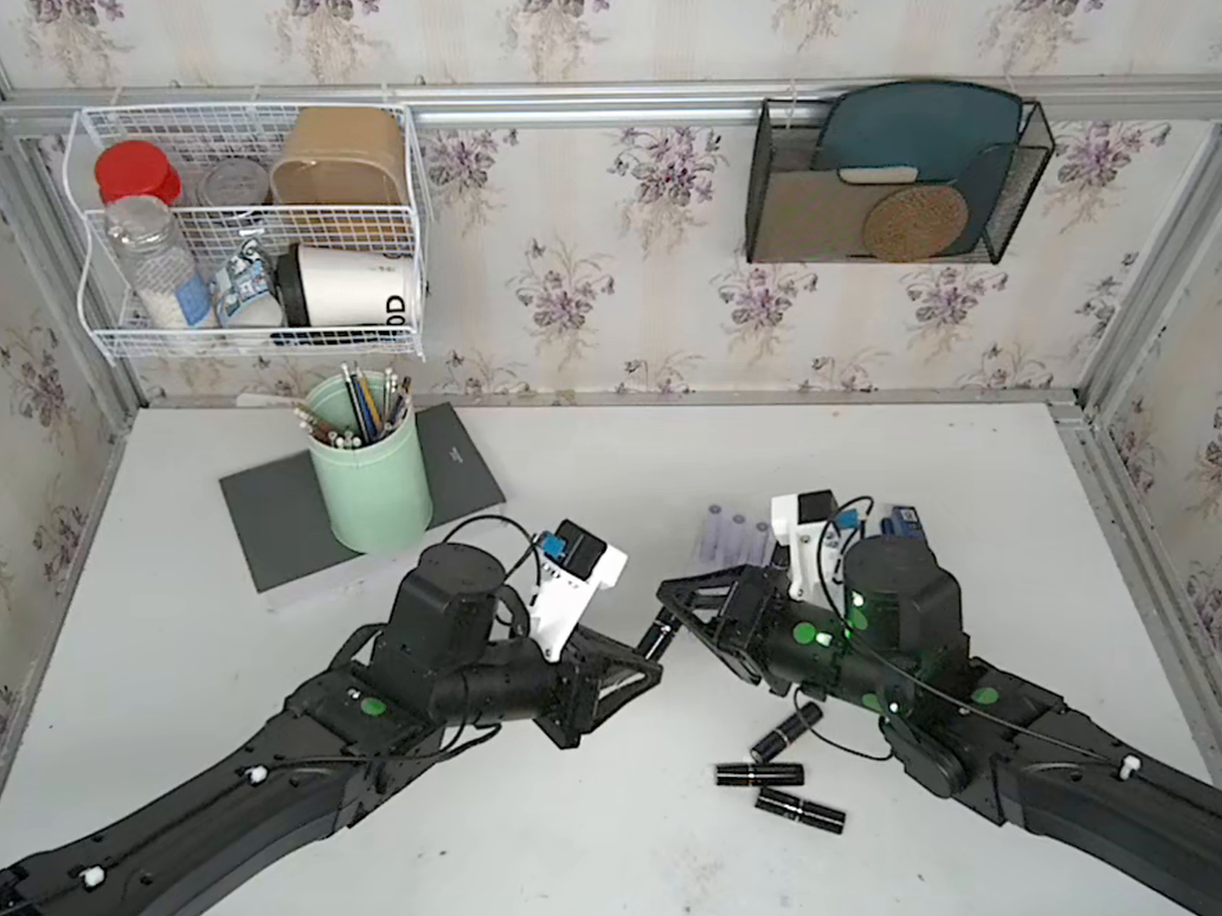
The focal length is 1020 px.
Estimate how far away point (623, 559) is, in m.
0.713
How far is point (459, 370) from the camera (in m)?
1.242
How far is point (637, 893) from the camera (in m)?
0.862
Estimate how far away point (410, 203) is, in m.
0.924
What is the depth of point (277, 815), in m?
0.526
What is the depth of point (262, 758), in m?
0.551
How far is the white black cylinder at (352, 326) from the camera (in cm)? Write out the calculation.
Edge pixels: (287, 328), (416, 324)
True size ≈ 11.9 cm
Size in pixels = √((416 − 287)² + (328 − 324)²) = 129 px
Depth = focal length × true size ÷ size in pixels = 1020 × 11.9 ÷ 129 = 94.1 cm
